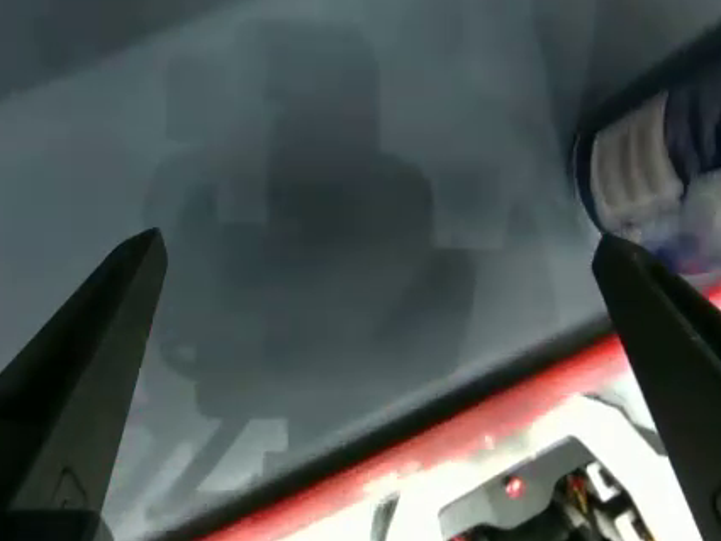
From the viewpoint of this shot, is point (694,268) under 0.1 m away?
no
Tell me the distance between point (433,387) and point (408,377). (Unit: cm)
about 0.8 cm
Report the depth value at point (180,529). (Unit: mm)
about 156 mm
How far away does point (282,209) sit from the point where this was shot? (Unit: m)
about 0.168 m
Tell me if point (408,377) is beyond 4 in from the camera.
yes
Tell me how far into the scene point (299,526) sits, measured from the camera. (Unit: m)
about 0.160 m
